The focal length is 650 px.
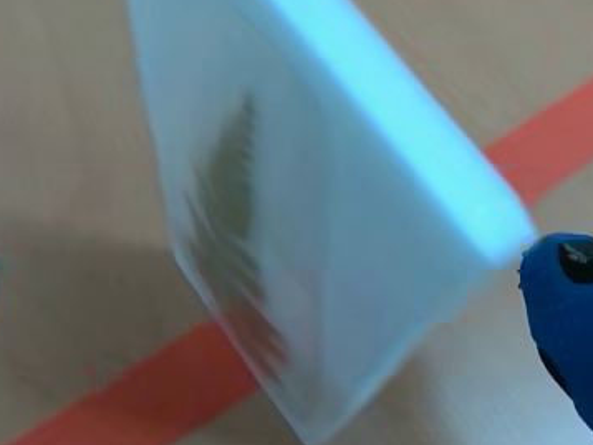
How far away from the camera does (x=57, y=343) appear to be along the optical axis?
15.9 cm

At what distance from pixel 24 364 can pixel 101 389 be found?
0.066ft

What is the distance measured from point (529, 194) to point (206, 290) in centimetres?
9.2

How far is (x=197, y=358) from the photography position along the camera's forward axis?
15.8 cm

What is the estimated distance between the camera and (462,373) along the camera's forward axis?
0.158 meters

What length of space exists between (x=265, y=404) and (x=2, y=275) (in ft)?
0.244

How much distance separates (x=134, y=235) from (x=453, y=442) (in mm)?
95

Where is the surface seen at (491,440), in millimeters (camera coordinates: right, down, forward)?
(47, 52, 152)

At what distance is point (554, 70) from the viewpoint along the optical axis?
195 mm

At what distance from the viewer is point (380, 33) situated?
0.199 metres

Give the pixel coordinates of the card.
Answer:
[308, 194]

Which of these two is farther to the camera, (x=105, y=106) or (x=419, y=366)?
(x=105, y=106)

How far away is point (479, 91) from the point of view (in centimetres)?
19.1

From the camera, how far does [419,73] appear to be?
0.634 feet

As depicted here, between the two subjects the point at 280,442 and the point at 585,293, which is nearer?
the point at 585,293

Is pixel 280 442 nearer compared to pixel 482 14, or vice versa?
pixel 280 442

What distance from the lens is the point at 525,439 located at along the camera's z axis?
15.2 cm

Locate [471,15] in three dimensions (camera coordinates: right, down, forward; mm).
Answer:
(55, -65, 203)
